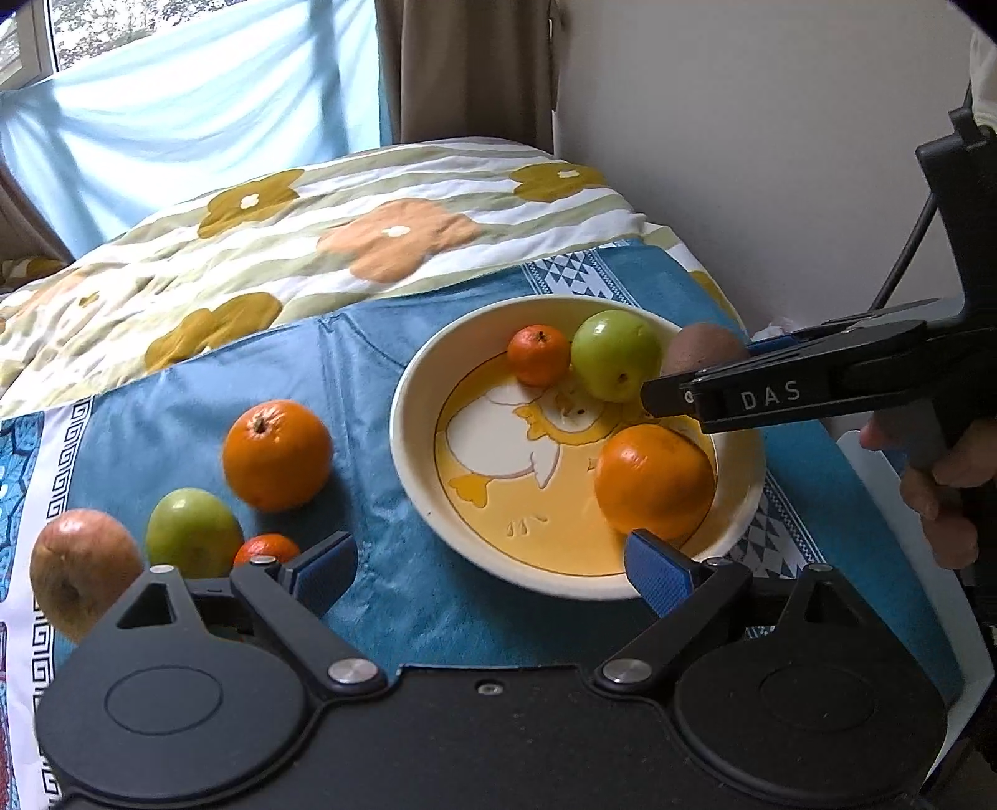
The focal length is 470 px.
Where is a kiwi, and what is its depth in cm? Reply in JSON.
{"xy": [698, 352], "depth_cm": 20.4}
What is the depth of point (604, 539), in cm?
22.2
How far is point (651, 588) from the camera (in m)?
0.12
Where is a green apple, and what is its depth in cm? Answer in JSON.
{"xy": [615, 356], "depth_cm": 24.6}
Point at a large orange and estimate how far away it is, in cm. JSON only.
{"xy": [655, 481], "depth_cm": 19.2}
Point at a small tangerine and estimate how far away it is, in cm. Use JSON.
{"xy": [538, 356], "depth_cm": 26.8}
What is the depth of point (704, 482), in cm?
19.5
